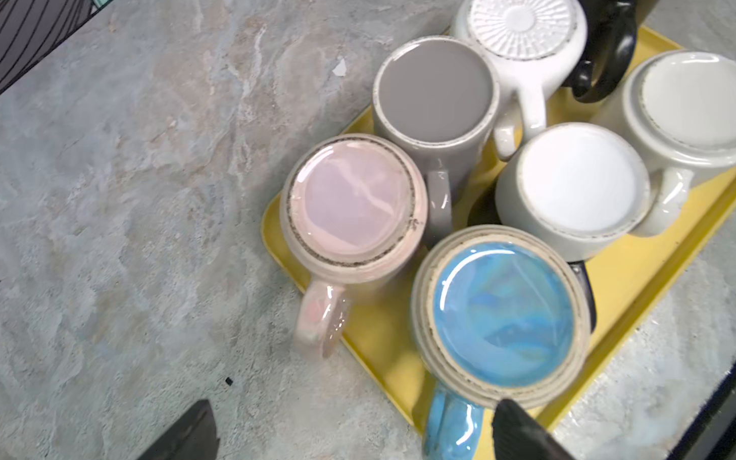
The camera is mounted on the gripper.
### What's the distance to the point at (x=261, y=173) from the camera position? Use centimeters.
Roughly 33.3 centimetres from the viewpoint.

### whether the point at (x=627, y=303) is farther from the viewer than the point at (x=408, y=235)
Yes

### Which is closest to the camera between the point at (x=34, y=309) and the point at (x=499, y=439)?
Looks like the point at (x=499, y=439).

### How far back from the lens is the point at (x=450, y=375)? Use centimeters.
The depth is 16.4 centimetres.

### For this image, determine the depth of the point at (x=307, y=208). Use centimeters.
The camera is 19.0 centimetres from the point at (x=307, y=208).

